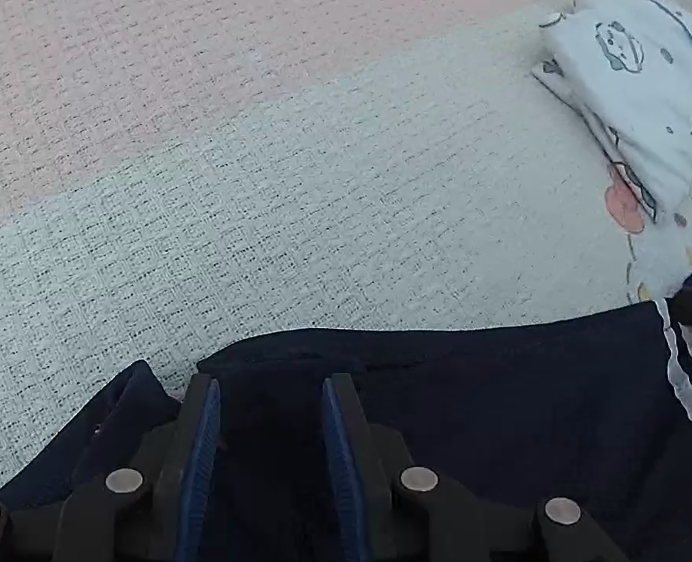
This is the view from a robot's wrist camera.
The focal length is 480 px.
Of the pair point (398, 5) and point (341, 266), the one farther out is point (398, 5).
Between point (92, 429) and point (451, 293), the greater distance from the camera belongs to point (451, 293).
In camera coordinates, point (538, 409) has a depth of 15.1 cm.
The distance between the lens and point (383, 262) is 16.4 cm.
